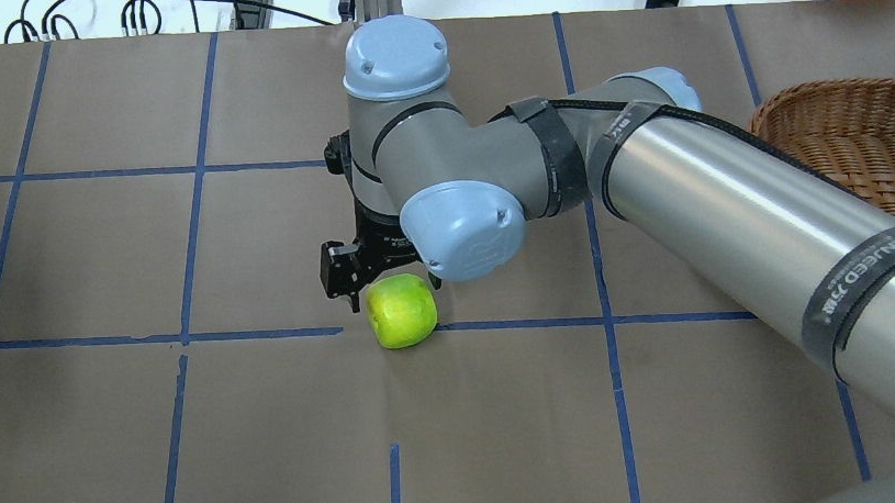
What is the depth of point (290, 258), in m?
0.933
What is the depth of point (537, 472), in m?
0.806
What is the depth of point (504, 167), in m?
0.514
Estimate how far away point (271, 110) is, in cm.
103.3
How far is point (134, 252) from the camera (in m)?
0.947
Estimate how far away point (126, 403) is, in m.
0.865
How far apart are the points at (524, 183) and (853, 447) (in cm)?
53.4
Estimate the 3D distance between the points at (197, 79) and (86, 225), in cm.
25.7
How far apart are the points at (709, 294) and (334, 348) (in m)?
0.434
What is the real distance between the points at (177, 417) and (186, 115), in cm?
42.8
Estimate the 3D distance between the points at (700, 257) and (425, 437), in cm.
44.7
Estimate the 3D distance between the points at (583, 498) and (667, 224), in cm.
41.5
